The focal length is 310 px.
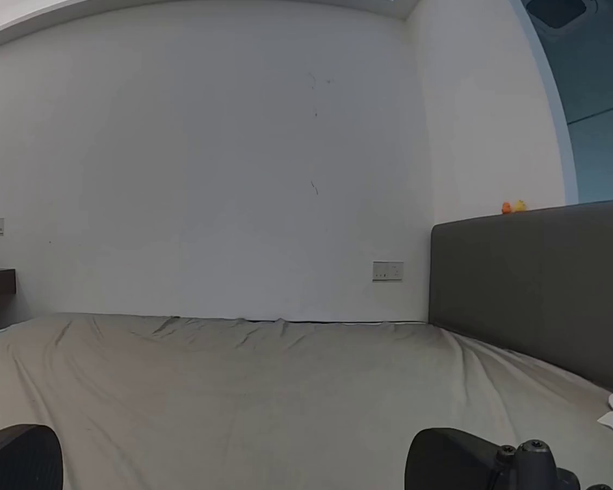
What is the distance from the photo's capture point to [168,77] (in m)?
1.356

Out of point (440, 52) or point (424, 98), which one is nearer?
point (440, 52)

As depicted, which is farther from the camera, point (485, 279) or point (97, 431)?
point (485, 279)

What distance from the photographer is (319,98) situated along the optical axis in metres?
1.521

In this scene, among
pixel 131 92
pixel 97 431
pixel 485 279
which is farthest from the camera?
pixel 131 92

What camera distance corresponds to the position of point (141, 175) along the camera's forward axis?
4.312 feet

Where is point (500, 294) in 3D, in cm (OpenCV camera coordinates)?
(76.3, 16.4, 106.2)

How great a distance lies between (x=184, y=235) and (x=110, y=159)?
21.90 inches

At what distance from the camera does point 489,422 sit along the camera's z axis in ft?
1.669

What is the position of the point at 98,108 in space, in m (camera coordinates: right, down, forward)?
(-1.038, -0.767, 1.269)

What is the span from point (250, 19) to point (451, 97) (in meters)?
1.154

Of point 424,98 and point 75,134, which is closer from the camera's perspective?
point 75,134

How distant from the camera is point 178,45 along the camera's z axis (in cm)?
137.4

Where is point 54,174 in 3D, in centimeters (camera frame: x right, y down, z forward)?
(-127.1, -41.4, 120.5)

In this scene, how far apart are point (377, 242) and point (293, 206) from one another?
0.460 m

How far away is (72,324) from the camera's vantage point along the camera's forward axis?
100.0 centimetres

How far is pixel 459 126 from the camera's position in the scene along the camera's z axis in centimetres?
138.7

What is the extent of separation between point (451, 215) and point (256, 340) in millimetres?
1133

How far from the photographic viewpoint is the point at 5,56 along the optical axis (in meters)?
1.111

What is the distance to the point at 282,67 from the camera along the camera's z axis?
4.882 feet

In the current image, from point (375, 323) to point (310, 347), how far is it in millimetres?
533

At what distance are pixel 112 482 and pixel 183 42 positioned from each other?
6.131ft

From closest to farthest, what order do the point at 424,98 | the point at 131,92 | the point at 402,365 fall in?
the point at 402,365
the point at 131,92
the point at 424,98
